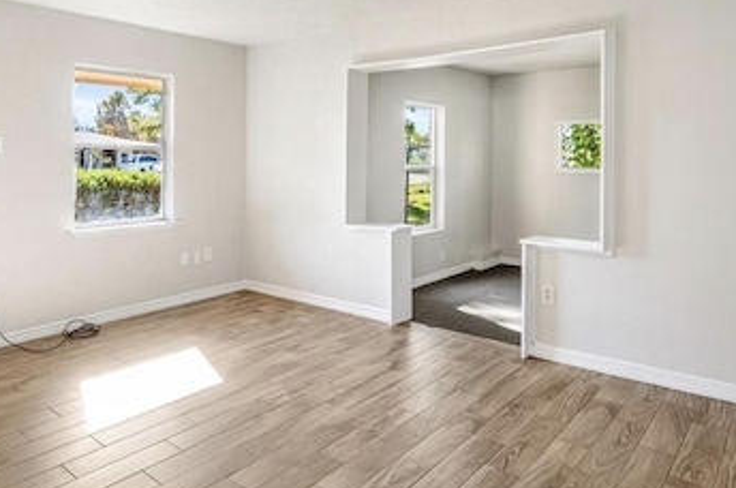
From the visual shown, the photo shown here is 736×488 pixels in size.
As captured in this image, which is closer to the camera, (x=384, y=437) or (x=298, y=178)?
(x=384, y=437)

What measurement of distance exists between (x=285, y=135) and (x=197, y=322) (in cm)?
186

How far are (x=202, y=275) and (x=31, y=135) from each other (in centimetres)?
198

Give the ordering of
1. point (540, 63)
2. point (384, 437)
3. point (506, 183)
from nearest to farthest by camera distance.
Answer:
point (384, 437) < point (540, 63) < point (506, 183)

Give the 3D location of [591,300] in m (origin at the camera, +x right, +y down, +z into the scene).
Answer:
(1.40, 0.33, 3.82)

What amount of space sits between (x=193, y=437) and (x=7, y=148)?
2.60 metres

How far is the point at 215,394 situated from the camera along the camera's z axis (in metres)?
3.36

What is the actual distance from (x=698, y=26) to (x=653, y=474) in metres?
2.36

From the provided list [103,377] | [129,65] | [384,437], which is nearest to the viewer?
[384,437]

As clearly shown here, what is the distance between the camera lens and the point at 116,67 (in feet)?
14.7

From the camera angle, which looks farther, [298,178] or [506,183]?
[506,183]

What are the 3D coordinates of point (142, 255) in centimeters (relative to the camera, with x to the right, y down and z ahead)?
(-196, 9, 488)

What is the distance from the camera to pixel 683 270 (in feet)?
11.3

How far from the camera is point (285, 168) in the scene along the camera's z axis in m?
5.36

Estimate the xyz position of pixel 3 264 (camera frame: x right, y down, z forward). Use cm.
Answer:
(-264, 14, 402)

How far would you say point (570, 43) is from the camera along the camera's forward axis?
12.3 ft

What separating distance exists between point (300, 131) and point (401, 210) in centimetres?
161

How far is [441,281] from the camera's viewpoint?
6.53 m

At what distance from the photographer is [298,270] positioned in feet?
17.7

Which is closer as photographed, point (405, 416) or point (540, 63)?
point (405, 416)

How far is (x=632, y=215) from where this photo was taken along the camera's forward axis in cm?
359

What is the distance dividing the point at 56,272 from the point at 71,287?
0.18m

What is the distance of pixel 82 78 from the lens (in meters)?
4.35
